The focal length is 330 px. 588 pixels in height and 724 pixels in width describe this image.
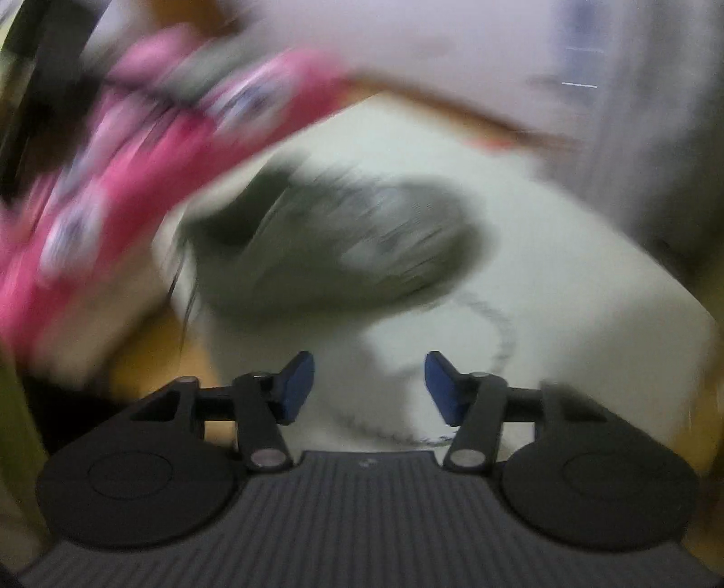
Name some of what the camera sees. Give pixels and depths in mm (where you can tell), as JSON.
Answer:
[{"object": "lace strand", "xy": [506, 347]}, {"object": "shoe", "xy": [344, 244], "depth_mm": 240}]

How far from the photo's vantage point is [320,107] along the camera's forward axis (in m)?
0.854

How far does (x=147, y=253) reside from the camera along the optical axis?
818 mm

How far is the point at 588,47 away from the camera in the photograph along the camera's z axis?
57.3 centimetres

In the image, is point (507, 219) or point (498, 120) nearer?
point (507, 219)

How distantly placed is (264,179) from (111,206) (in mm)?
674

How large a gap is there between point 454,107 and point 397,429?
158.0 cm

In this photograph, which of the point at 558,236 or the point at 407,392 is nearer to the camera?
the point at 407,392

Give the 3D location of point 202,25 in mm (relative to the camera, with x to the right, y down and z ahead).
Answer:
(-1474, -2345, 2141)

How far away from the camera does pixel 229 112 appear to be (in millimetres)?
739

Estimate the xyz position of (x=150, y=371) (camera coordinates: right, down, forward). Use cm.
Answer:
(-68.8, 28.4, 90.9)

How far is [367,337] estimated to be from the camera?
0.852 feet

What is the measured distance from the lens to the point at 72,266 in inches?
24.48

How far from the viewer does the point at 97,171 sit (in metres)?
0.693

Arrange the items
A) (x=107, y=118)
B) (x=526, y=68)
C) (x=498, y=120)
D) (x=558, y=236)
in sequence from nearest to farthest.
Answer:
(x=558, y=236), (x=107, y=118), (x=526, y=68), (x=498, y=120)

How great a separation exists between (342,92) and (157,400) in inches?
40.18

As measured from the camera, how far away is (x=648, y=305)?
0.738 ft

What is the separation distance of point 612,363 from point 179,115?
1034 millimetres
